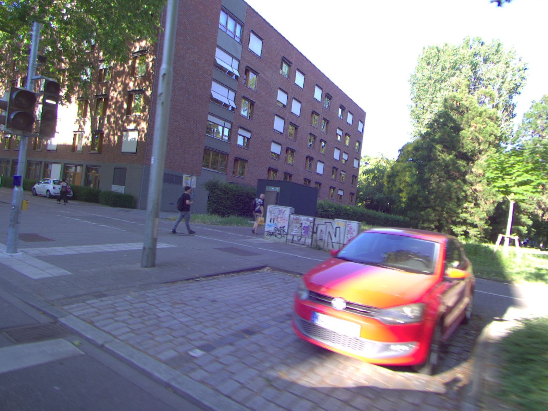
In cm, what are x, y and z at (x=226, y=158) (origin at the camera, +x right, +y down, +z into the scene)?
(-472, -446, 3427)

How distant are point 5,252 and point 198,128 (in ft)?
81.1

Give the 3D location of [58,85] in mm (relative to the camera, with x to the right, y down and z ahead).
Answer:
(-4272, -2294, 7093)

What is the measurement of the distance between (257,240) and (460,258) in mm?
9626

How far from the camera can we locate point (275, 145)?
132 feet

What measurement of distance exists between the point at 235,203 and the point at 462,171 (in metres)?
21.2

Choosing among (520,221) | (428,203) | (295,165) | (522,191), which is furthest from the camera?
(295,165)

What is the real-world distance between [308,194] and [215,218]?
6755 mm

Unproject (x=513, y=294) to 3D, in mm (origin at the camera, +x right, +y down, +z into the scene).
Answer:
(6111, 2179, 8193)

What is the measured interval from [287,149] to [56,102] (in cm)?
3618

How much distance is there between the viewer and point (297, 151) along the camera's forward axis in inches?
1751

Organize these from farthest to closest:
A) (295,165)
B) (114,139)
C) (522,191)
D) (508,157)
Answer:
(295,165)
(114,139)
(508,157)
(522,191)

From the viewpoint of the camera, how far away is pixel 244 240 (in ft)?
44.3

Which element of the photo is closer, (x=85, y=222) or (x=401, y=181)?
(x=85, y=222)

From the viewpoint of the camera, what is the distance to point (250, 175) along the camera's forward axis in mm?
37169

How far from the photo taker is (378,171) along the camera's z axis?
76.7 metres

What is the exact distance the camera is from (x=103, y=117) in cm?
3084

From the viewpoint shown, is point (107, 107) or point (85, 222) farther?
point (107, 107)

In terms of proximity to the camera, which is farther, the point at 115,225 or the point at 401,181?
the point at 401,181

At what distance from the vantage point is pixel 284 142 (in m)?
41.7

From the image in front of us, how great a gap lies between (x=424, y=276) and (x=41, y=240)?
9.25 m

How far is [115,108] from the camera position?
29546 mm

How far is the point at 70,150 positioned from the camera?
33.5 meters
